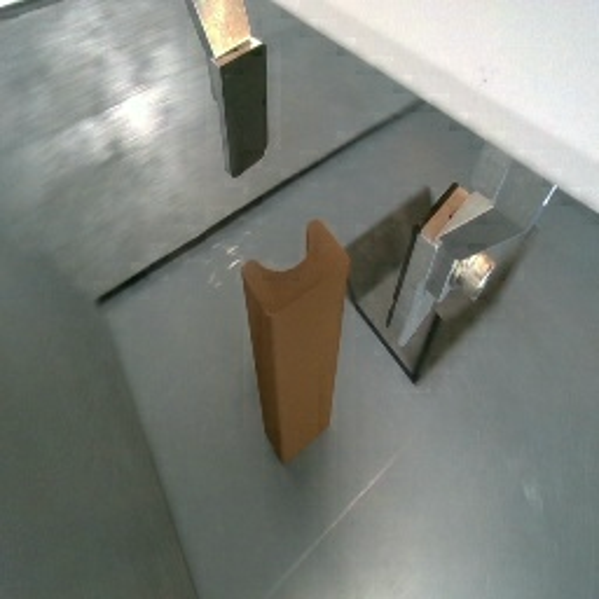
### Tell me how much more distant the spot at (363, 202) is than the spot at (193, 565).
Roughly 0.167 m

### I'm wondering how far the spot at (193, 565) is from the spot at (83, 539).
Roughly 0.076 m

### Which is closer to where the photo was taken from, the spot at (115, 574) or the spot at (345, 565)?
The spot at (115, 574)

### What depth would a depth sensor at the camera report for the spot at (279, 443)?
Roughly 0.263 m

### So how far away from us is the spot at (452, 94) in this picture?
Roughly 0.074 m

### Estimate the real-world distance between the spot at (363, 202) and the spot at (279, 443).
Roughly 0.246 m

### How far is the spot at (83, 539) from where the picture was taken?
Roughly 0.214 m

